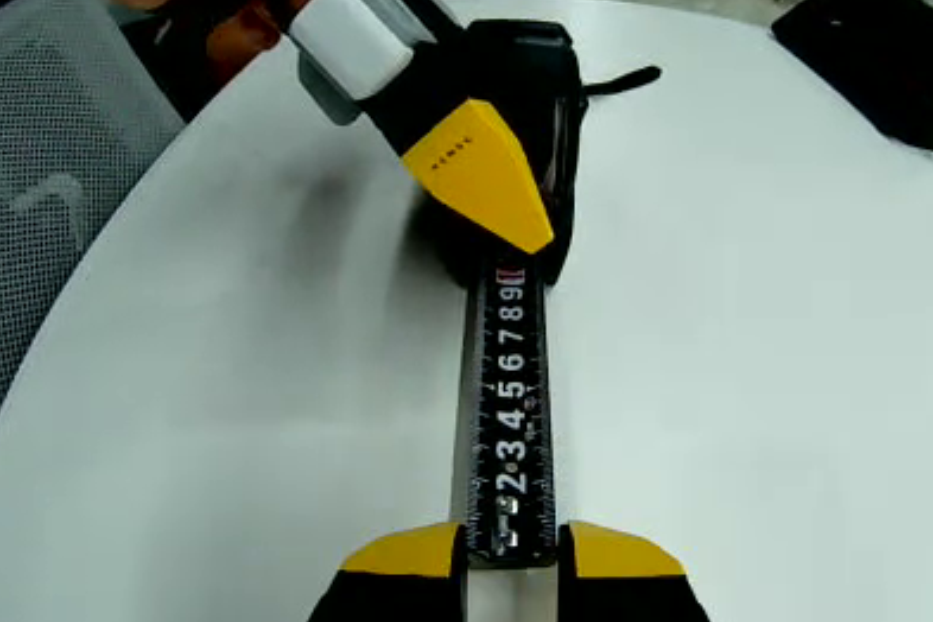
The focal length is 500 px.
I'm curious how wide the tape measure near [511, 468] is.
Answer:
2.3 cm.
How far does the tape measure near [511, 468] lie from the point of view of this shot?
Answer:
12.2 cm.
